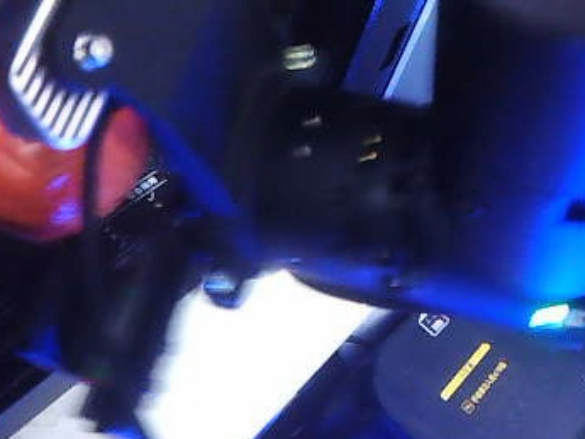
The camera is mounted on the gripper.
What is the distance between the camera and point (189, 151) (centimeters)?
The camera is 18.2 centimeters from point (189, 151).
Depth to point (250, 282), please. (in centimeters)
23.1 centimeters.
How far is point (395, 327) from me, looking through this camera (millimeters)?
671 millimeters, roughly.
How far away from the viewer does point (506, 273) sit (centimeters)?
About 18.9 centimeters from the camera.
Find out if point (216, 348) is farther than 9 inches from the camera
yes
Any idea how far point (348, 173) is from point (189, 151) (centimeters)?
Around 4.4 centimeters.
